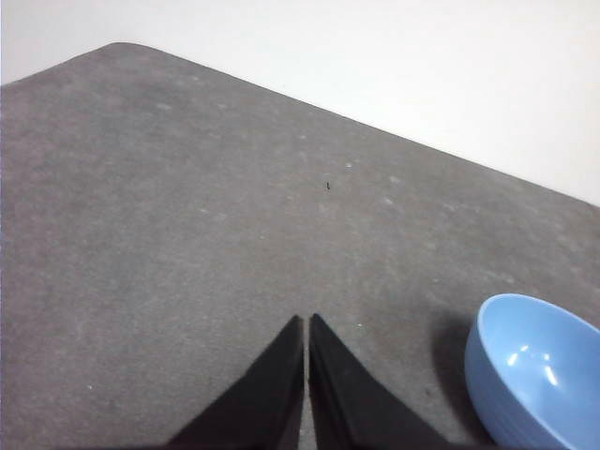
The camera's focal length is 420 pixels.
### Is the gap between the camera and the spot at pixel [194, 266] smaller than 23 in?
yes

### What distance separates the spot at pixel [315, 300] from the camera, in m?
0.316 m, roughly.

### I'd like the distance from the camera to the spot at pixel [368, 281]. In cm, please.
It's roughly 35.8 cm from the lens.

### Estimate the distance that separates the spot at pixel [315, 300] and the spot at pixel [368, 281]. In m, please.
Around 0.063 m.

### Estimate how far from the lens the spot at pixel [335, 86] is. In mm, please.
Its depth is about 685 mm.

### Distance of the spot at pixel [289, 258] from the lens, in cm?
34.6 cm, roughly.

